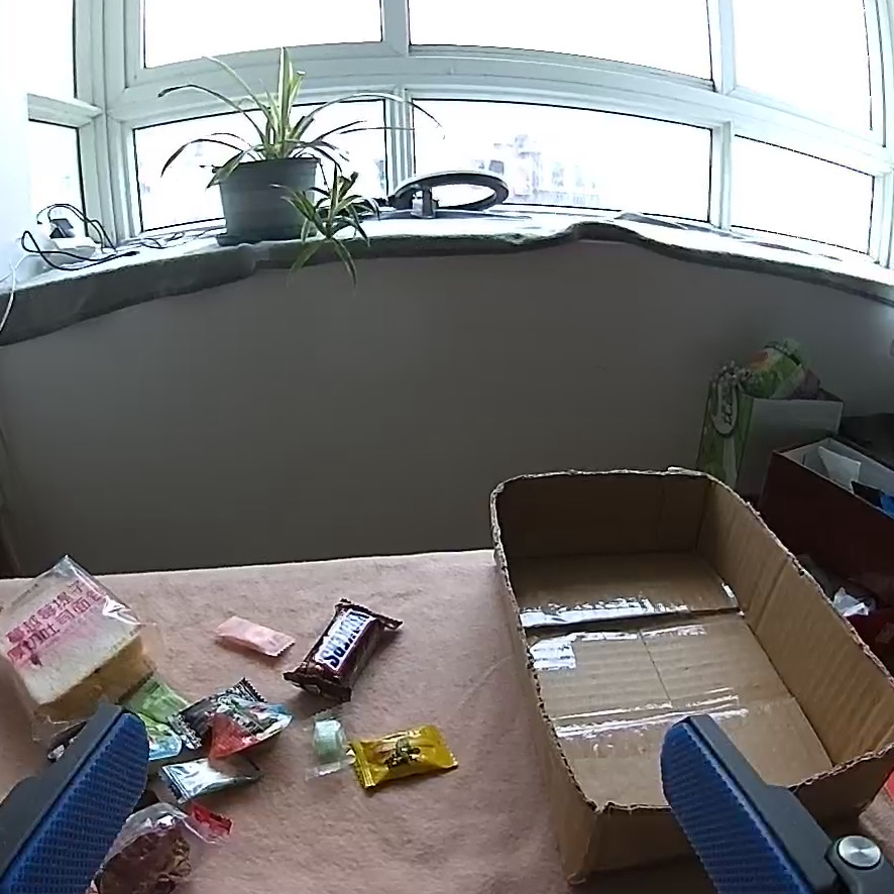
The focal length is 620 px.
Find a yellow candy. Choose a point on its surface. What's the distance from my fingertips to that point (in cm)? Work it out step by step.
Where the fingertips would meet: pixel (404, 711), depth ≈ 12.9 cm
Yellow candy: pixel (403, 755), depth ≈ 28.7 cm
Forward = object depth - fingertip depth = 28.7 - 12.9 = 15.8 cm
Right of the fingertips ≈ 0.1 cm
Down from the fingertips ≈ 6.7 cm
Distance = √(forward² + right² + down²) = √(15.8² + 0.1² + 6.7²) = 17.2 cm
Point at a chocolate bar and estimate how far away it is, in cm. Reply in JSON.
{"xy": [344, 651], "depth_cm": 33.6}
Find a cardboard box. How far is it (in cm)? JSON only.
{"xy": [680, 669], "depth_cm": 32.6}
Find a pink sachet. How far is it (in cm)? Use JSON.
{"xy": [253, 636], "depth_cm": 36.9}
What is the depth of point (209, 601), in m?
0.41
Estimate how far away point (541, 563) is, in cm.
42.0
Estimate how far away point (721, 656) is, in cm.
32.9
